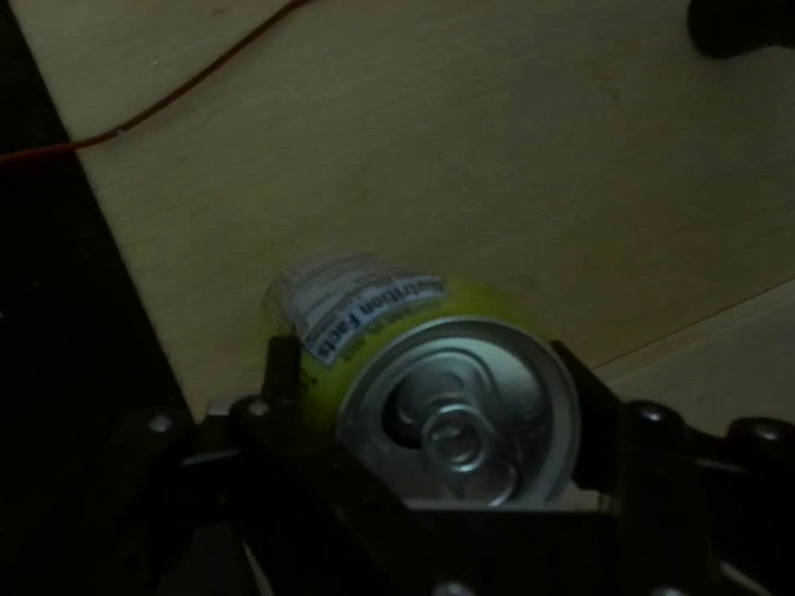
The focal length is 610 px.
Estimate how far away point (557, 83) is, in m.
0.294
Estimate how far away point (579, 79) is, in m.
0.296
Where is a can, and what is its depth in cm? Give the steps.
Pixel: (439, 391)
Endpoints: (302, 355), (579, 425)
Span in the image = sqrt((579 - 302)^2 + (425 - 355)^2) = 286 px
Real span ≈ 6.7 cm
Distance = focal length * real span / span in the image = 610 * 6.7 / 286 = 14.3 cm
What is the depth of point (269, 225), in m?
0.287
